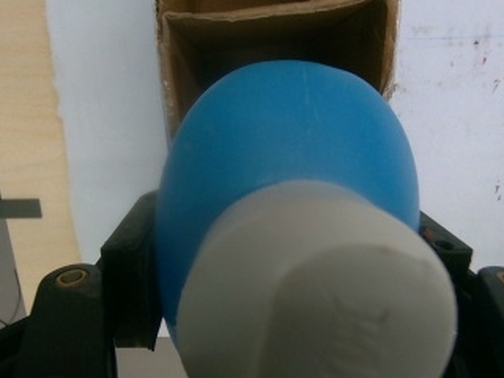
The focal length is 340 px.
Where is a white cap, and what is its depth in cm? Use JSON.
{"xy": [318, 296], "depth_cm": 4.9}
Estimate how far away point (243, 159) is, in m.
0.067
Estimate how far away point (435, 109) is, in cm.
30.8
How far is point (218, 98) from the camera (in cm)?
7.5
